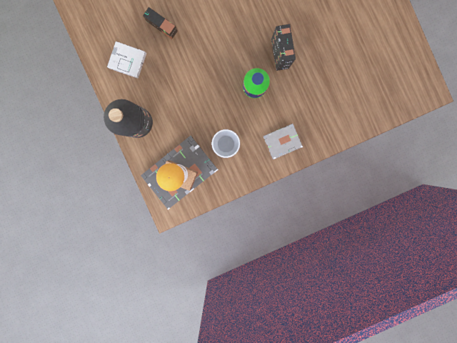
Question: What is the distance between the bottle @ <127, 118> and the book @ <186, 158>, measured point to point? I need it in centimetres.
Answer: The straight-line distance between the bottle @ <127, 118> and the book @ <186, 158> is 29 cm.

Question: Next, the distance between pixel <280, 36> and the box @ <160, 23>. I need it in centimetres.
Answer: distance from pixel <280, 36> to the box @ <160, 23> is roughly 34 cm

Question: Depth of the book @ <186, 158> from the viewer? I need it in centimetres.
Answer: The book @ <186, 158> has a depth from the camera of 157 cm.

